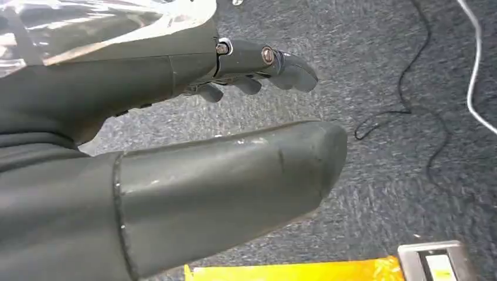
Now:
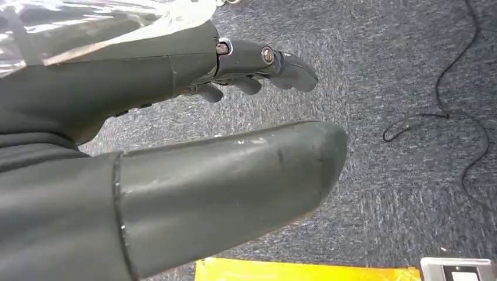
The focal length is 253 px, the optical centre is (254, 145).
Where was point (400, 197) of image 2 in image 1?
[375, 190]
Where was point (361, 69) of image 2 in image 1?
[331, 74]
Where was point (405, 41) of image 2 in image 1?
[368, 46]
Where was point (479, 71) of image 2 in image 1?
[434, 69]
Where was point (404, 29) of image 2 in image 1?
[366, 35]
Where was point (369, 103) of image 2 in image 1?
[340, 105]
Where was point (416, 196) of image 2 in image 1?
[389, 189]
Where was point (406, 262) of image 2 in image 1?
[385, 252]
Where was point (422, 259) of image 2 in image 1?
[399, 247]
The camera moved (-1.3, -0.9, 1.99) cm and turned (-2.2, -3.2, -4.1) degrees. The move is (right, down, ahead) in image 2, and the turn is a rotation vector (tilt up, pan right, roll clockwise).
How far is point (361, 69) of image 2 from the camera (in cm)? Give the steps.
In image 1: (331, 74)
Lens distortion: small
With the camera's turn undone = (331, 74) rotated by (2.2, 3.2, 4.1) degrees = (353, 68)
Disparity in x = 353 - 361 = -8 px, too small to triangulate
Depth ~ 60.3 cm
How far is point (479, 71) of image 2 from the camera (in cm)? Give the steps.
In image 1: (434, 69)
Lens distortion: small
With the camera's turn undone = (434, 69) rotated by (2.2, 3.2, 4.1) degrees = (464, 69)
Disparity in x = 464 - 479 = -15 px
Pixels from centre = 464 - 254 = 210 px
Depth = (focal length * move right - pixels from centre * move ahead) / disparity = (253 * (-1.3) - 210 * 1.99) / (-15) = (-328.9 - 417.9) / (-15) = -746.8 / (-15) = 49.8 cm
